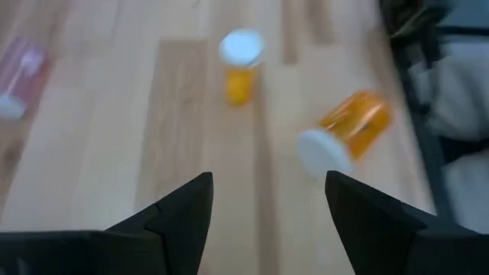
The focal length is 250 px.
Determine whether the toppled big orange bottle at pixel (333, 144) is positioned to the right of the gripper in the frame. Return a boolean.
True

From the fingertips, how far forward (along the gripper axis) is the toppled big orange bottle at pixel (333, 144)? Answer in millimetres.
54 millimeters

